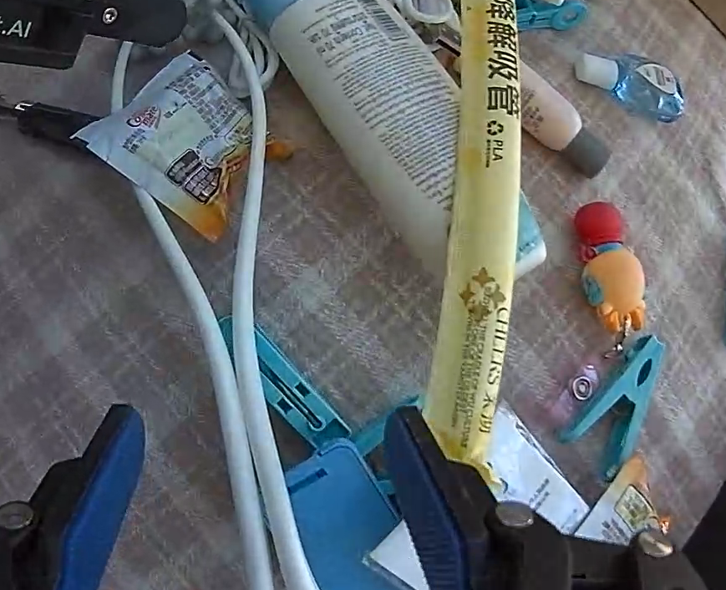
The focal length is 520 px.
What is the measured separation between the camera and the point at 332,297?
0.548 ft

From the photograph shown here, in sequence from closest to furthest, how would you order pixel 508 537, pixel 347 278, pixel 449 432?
pixel 508 537 < pixel 449 432 < pixel 347 278

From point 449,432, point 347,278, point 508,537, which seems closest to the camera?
point 508,537

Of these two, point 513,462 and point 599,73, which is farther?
point 599,73

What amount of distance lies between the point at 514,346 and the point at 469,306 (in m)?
0.050

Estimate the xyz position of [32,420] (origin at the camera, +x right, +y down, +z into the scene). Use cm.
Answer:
(-11.3, 4.6, 14.8)

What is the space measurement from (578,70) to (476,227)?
0.117 meters

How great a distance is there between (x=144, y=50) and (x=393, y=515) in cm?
18.9

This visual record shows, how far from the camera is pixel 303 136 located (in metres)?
0.176

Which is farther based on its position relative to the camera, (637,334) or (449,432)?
(637,334)

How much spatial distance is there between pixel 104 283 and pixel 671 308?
216 mm

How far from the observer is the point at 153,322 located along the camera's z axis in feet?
0.521

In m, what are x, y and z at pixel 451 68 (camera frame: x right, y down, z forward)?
(0.036, -0.083, 0.177)

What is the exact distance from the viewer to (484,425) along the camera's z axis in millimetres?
127

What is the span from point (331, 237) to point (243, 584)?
120mm

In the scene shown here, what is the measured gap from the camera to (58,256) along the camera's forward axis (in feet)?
0.521

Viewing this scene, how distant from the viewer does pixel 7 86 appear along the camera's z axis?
0.551ft

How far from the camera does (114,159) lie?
0.144 meters

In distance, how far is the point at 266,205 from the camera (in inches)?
6.69

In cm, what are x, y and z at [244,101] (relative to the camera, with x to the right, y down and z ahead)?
(-4.0, -6.8, 16.8)

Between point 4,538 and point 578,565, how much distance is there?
0.097 m

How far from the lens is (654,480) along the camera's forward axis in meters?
0.169

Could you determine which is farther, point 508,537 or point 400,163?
point 400,163
